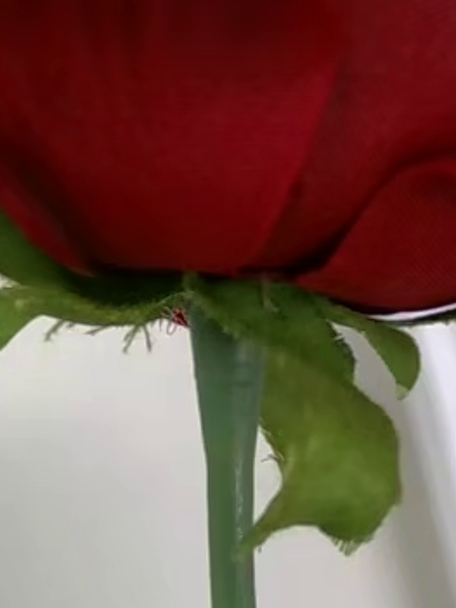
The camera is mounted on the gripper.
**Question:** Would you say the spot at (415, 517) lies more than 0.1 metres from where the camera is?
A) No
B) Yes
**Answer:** B

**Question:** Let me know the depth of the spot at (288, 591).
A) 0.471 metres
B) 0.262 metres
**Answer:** B

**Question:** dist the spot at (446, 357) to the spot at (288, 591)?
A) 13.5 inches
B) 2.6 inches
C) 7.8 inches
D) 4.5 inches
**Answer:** D

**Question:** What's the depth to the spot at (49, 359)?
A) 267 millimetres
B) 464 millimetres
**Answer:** A

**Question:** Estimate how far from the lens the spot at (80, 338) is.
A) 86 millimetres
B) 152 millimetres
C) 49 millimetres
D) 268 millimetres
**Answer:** D

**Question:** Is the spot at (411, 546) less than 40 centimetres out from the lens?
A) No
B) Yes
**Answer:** B

